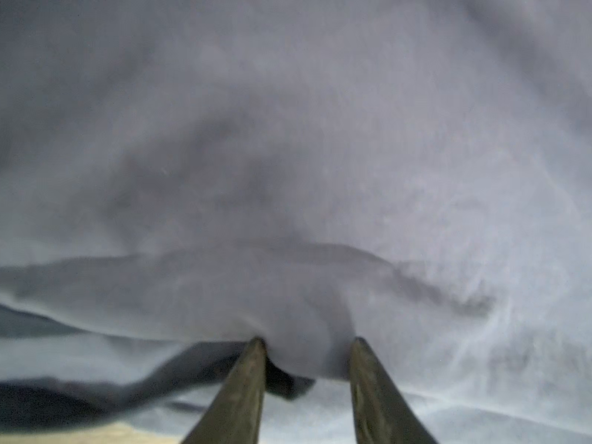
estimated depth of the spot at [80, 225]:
3.6 inches
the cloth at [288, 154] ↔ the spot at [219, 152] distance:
1.0 inches
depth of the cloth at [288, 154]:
3.8 inches
